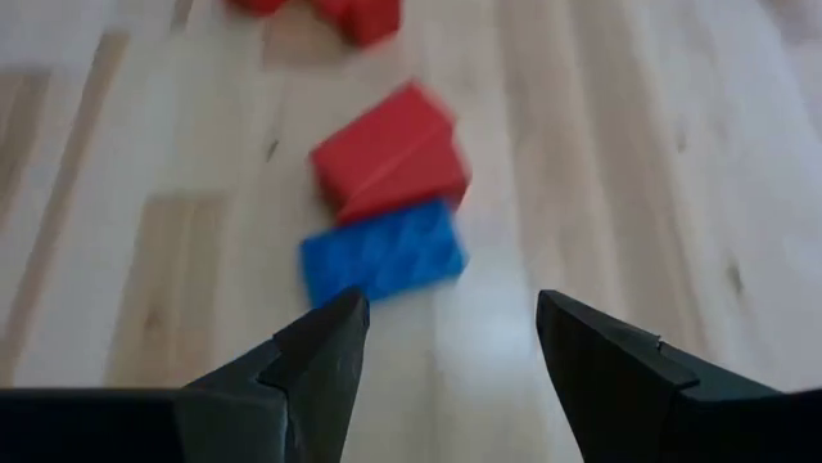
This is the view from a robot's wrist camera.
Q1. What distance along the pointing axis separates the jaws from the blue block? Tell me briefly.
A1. 0.061m or so.

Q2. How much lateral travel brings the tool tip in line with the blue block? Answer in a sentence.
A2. My estimate is 0.025m left.

